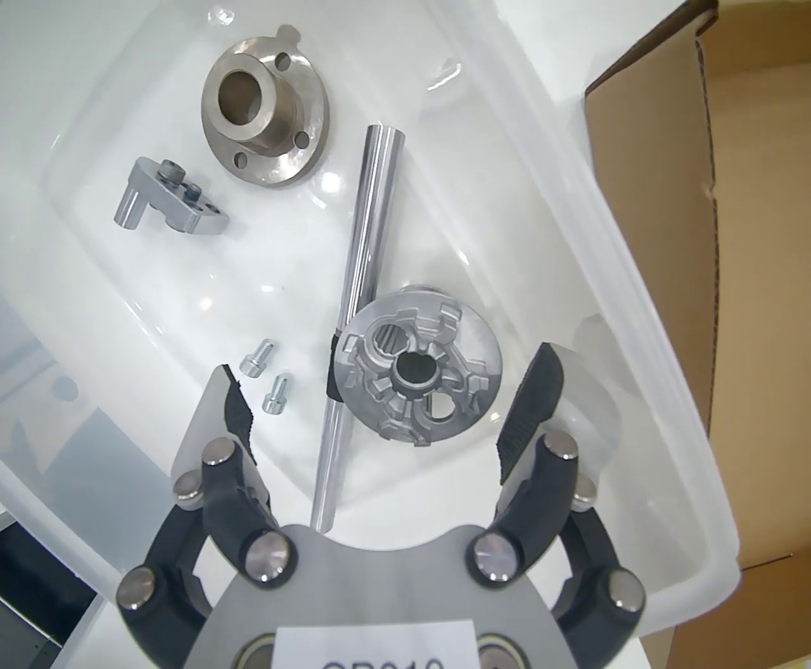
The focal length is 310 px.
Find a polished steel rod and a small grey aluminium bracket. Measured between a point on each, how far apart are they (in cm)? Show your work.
Polished steel rod: at (365, 266), depth ~ 15.3 cm
Small grey aluminium bracket: at (168, 200), depth ~ 13.8 cm
Gap across the image ~ 9.6 cm
Depth gap = 15.3 - 13.8 = 1.5 cm
Straight-line distance = sqrt(gap across the image**2 + depth gap**2) = sqrt(9.6**2 + 1.5**2) = 9.7 cm
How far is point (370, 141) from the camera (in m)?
0.132
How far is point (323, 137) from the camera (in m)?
0.134
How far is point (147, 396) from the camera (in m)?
0.198
